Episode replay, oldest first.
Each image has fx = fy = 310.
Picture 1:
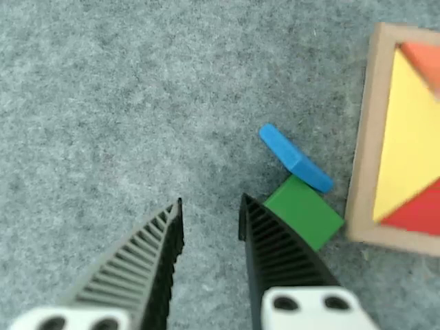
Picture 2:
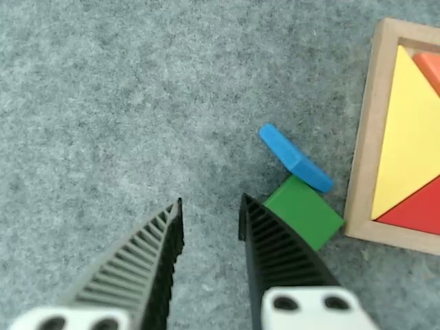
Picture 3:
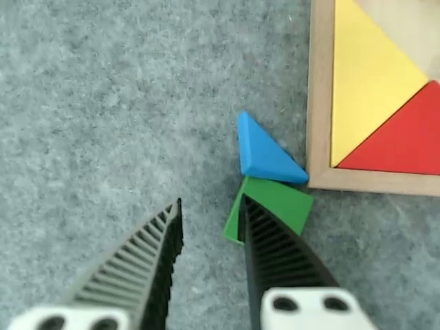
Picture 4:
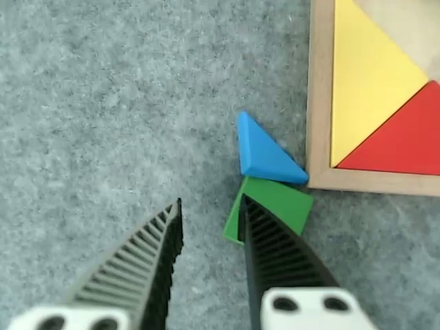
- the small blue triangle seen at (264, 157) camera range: 151 mm
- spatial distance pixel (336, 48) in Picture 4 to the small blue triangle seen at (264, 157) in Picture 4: 69 mm
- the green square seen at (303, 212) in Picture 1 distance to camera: 157 mm
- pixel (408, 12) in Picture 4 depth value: 164 mm
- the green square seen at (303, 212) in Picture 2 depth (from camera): 157 mm
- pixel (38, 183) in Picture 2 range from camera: 166 mm
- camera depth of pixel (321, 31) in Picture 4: 163 mm
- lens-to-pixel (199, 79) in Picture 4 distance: 169 mm
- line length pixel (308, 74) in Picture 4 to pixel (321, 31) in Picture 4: 22 mm
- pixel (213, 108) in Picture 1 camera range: 173 mm
